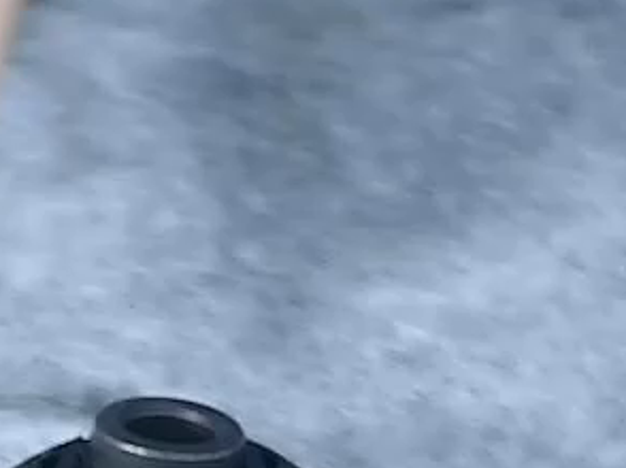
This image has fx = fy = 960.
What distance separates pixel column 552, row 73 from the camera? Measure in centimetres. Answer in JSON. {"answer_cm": 13.6}
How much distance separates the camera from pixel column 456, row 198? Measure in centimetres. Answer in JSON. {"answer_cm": 14.4}
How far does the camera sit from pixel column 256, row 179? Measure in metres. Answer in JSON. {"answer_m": 0.139}
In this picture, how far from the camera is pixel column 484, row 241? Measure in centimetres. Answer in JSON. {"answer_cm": 14.7}
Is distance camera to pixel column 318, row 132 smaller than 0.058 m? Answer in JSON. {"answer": false}
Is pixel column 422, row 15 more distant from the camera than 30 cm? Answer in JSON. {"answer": false}
